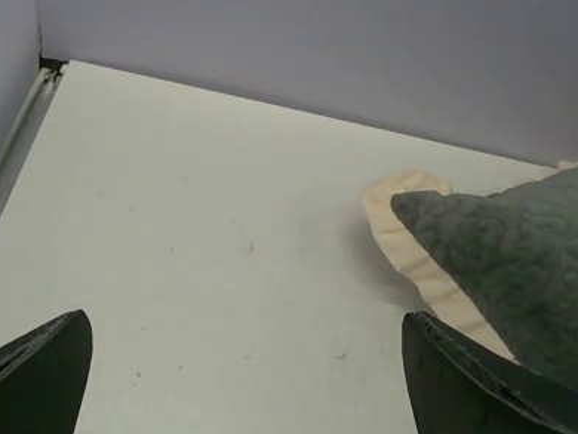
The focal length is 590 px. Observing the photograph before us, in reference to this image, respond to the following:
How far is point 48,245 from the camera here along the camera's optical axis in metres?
0.627

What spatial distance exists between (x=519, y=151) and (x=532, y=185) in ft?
1.021

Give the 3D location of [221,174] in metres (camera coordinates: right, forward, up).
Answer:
(-0.088, 0.762, 0.055)

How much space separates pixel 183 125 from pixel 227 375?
1.217 feet

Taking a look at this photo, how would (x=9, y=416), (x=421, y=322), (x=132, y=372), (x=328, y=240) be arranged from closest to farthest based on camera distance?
(x=9, y=416) < (x=421, y=322) < (x=132, y=372) < (x=328, y=240)

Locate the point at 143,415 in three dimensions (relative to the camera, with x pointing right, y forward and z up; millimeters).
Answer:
(-137, 533, -187)

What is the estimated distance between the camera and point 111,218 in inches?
26.41

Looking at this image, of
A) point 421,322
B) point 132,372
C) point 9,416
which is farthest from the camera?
point 132,372

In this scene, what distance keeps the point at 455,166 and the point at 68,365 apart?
0.832m

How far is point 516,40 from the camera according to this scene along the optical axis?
2.632 feet

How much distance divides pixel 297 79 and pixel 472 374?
31.09 inches

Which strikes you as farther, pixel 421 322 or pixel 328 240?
pixel 328 240

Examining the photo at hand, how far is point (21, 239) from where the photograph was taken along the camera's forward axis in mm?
623

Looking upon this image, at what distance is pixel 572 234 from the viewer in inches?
23.16

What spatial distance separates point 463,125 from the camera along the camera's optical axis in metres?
0.913

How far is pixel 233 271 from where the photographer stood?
665 mm

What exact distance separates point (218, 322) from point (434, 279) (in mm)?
240

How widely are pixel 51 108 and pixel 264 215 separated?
0.314 meters

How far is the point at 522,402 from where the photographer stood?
0.281 feet

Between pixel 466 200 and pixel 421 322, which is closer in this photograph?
pixel 421 322

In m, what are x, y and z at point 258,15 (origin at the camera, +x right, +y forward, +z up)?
(-0.041, 0.782, 0.264)

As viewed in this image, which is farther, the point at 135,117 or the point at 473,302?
the point at 135,117

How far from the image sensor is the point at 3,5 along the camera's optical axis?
2.162ft
